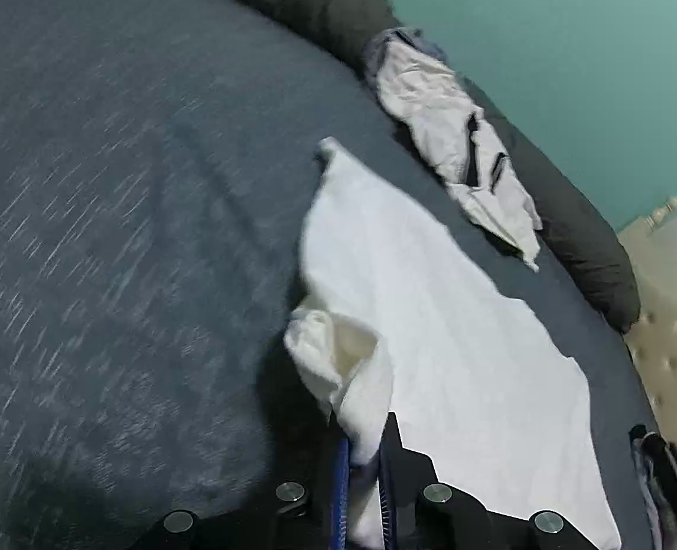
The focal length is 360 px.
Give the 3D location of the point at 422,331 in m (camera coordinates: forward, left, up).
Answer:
(0.233, -0.055, -0.036)

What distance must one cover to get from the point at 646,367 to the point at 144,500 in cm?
130.3

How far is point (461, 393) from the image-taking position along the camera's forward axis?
0.225 m

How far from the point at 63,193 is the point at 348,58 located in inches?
23.89

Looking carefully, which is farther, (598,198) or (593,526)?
(598,198)

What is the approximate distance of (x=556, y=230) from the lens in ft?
2.700

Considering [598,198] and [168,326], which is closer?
[168,326]

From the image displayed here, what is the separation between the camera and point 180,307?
136 millimetres

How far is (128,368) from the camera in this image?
108mm

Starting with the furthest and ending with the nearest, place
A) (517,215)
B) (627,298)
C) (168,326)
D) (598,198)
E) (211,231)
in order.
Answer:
1. (598,198)
2. (627,298)
3. (517,215)
4. (211,231)
5. (168,326)

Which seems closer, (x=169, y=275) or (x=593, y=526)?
(x=169, y=275)

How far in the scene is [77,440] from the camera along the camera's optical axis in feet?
0.270

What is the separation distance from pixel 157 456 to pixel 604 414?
0.716 metres

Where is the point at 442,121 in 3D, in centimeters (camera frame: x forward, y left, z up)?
(56.4, -16.9, 26.4)

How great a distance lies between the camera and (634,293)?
0.874 meters

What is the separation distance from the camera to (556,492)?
234mm

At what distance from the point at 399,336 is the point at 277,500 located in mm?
152

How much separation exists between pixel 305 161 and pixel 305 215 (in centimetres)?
7.1

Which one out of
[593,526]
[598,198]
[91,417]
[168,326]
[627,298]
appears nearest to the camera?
[91,417]

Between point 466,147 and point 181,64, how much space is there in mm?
451

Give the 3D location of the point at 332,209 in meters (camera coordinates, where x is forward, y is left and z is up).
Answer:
(0.251, 0.004, 0.045)

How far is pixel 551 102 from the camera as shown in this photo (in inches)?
35.74

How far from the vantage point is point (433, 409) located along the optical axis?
19.6 centimetres
